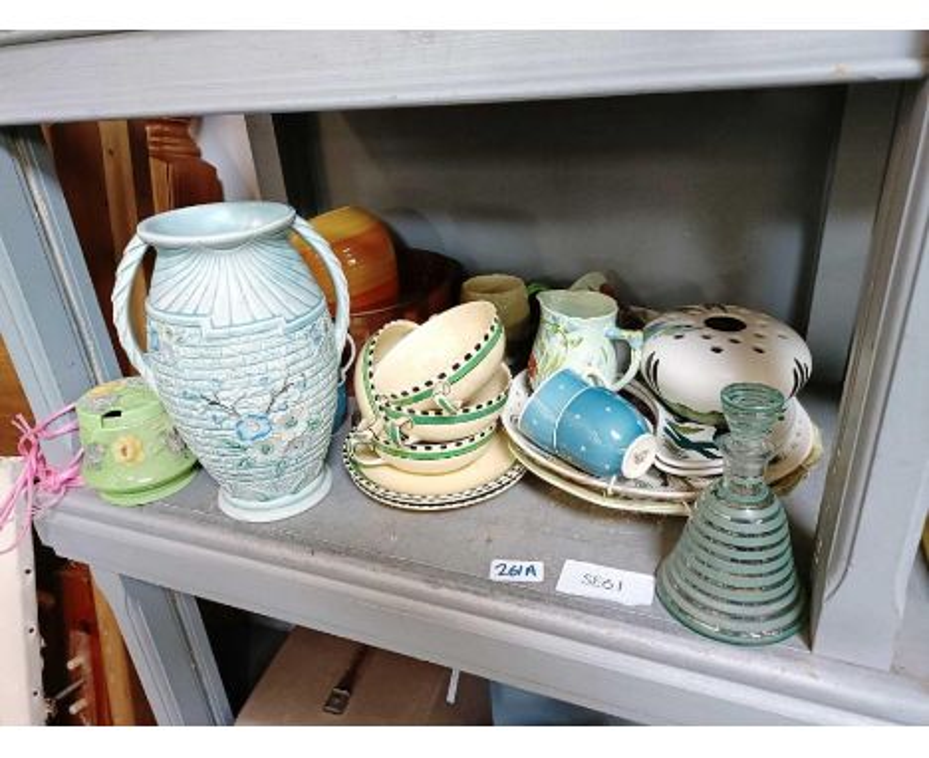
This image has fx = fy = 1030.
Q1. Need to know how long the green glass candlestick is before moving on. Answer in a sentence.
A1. The true length of the green glass candlestick, not its pixel size, is 7.2 inches.

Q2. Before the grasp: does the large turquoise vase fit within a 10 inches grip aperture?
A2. yes

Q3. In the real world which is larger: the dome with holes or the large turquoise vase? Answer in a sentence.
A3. For the dome with holes versus the large turquoise vase, the larger object is the large turquoise vase.

